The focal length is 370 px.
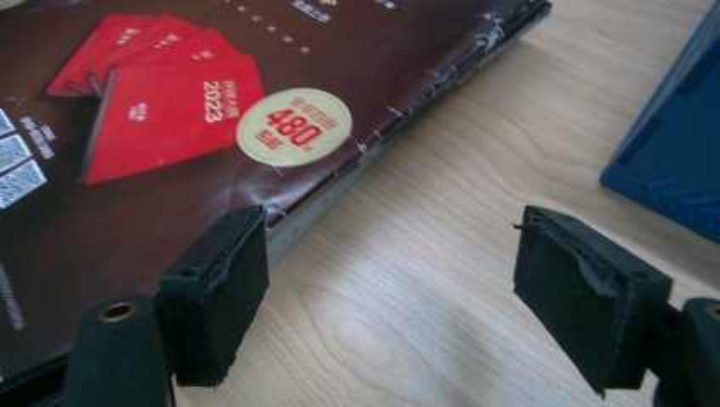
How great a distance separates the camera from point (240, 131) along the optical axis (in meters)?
0.141

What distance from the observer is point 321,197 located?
133 mm

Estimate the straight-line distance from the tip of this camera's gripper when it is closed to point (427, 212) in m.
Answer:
0.053

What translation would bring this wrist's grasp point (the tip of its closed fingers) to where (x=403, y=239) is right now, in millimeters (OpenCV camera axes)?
(10, 9, 42)

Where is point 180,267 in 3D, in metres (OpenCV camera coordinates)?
(-0.032, 0.012, 0.066)

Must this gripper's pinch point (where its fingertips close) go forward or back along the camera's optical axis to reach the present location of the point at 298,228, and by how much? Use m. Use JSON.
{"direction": "forward", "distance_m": 0.032}

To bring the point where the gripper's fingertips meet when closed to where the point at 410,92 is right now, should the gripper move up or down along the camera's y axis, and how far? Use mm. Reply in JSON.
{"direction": "up", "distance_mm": 51}

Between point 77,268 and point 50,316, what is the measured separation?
1.05 inches

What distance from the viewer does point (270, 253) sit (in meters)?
0.135

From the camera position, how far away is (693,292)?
135mm

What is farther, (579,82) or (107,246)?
(579,82)

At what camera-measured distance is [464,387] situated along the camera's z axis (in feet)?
0.406

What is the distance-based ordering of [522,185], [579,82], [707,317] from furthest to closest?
1. [579,82]
2. [522,185]
3. [707,317]

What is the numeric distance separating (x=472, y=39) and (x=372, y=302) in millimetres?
122

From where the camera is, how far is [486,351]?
129mm

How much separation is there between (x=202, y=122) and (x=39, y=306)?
0.261ft

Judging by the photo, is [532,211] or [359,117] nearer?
[532,211]

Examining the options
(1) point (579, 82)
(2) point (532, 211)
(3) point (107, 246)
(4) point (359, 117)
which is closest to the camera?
(2) point (532, 211)

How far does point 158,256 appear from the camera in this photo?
0.355ft

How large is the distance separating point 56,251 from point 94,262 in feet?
0.048

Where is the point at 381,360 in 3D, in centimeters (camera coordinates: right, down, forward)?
(0.8, 5.6, 13.0)

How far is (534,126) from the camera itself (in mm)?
183

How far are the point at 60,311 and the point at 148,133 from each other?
0.248 feet

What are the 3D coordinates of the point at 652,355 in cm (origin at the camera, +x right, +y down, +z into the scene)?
(5.0, 2.6, 6.2)

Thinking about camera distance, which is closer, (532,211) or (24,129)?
(532,211)

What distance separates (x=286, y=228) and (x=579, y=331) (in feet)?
0.300

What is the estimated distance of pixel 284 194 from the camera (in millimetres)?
124
